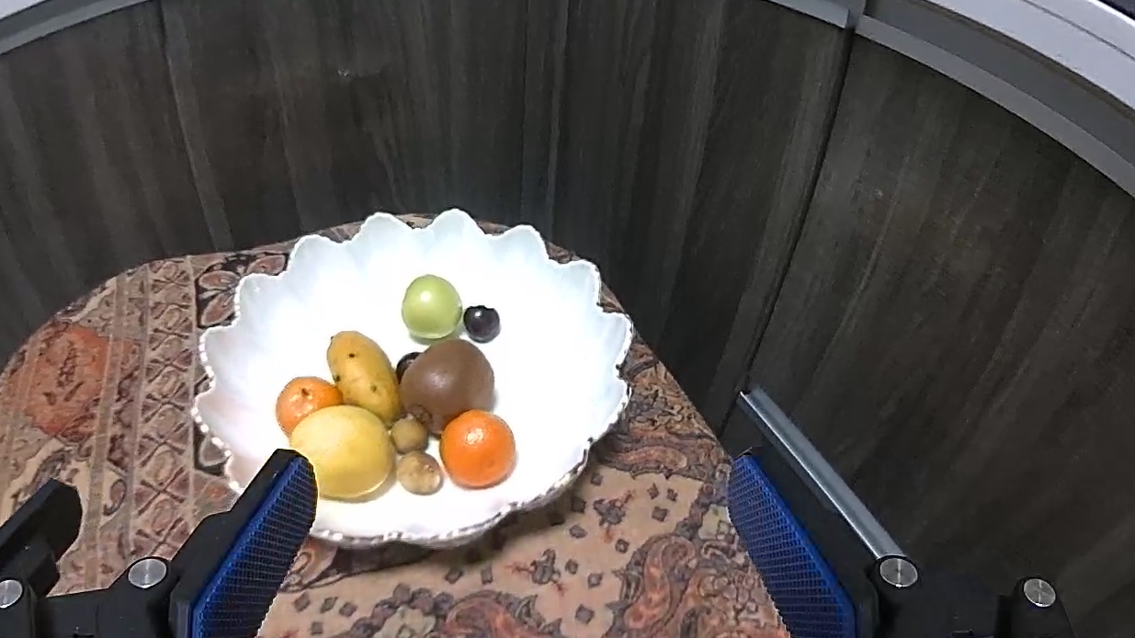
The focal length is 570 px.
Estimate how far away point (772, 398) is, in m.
0.461
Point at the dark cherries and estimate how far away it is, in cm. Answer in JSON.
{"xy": [481, 322], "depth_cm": 43.0}
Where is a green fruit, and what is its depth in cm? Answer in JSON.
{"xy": [430, 309], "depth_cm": 41.3}
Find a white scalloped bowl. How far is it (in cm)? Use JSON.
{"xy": [586, 305], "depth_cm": 40.3}
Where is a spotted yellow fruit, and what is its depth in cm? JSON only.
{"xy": [362, 372], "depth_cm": 35.3}
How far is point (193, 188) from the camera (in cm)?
55.2
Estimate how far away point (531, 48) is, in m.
0.628
